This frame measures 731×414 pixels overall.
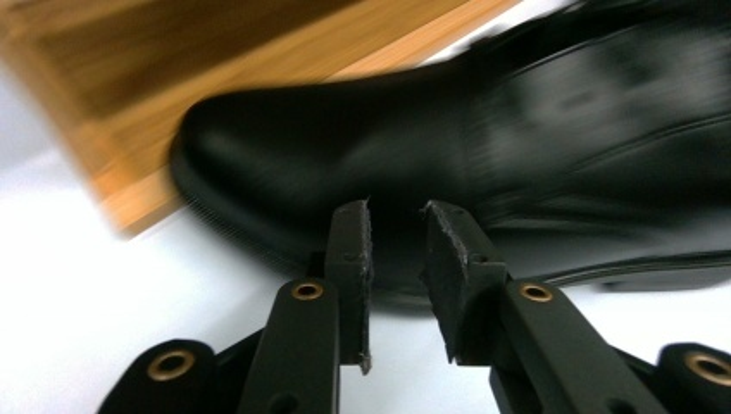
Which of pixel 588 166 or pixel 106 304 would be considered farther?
pixel 106 304

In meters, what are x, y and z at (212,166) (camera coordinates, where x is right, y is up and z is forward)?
(-0.069, 0.018, 0.169)

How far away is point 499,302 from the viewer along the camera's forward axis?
75mm

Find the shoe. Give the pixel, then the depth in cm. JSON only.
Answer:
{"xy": [535, 130], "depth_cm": 14.4}

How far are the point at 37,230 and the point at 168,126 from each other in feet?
0.261

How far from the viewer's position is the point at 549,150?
0.468 feet

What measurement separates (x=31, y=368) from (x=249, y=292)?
0.087 meters

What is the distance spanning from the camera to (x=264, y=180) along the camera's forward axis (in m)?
0.162

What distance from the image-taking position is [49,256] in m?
0.172

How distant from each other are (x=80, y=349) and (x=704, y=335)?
279mm

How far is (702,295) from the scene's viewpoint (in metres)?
0.185

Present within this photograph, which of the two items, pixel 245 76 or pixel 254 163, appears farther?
pixel 245 76

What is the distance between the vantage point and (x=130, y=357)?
0.153 m

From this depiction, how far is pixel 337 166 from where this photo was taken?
154 millimetres

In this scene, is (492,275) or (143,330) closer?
(492,275)

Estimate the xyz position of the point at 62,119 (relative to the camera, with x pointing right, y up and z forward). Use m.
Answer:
(-0.169, 0.049, 0.207)

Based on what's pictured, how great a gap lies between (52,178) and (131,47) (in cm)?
10.3

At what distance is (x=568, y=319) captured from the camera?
6.3cm
